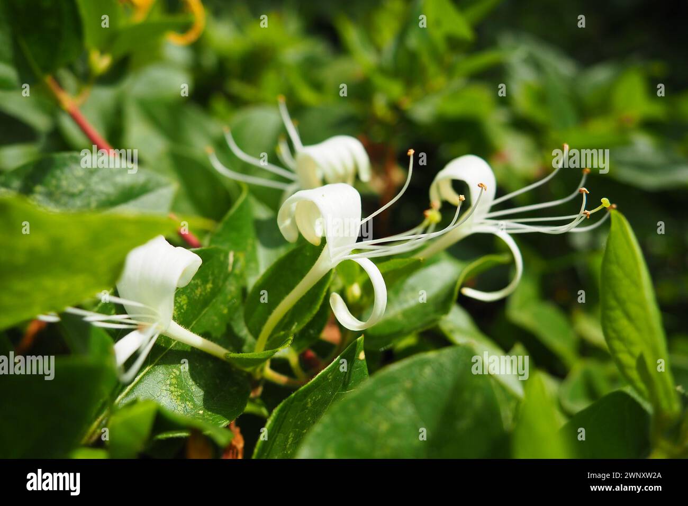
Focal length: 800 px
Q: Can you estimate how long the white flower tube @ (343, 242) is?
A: It's about 5.4 cm long.
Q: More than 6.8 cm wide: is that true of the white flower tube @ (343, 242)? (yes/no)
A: No.
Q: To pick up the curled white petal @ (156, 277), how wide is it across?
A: I'd say 1.0 cm.
